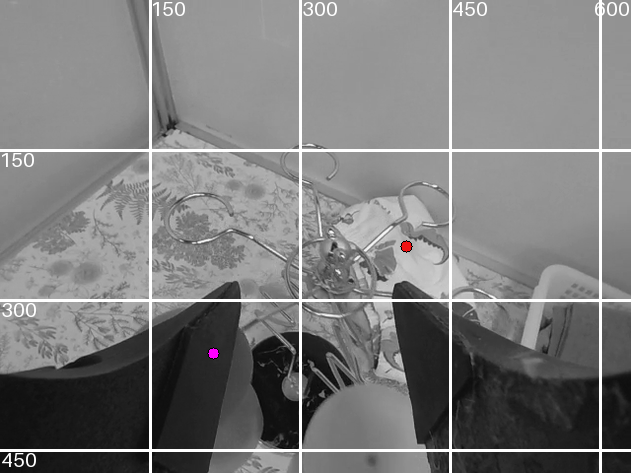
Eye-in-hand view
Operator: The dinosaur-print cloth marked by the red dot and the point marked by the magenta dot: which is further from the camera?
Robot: It would be the dinosaur-print cloth marked by the red dot.
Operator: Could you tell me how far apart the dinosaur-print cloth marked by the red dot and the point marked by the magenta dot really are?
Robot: About 51.9 cm, straight-line.
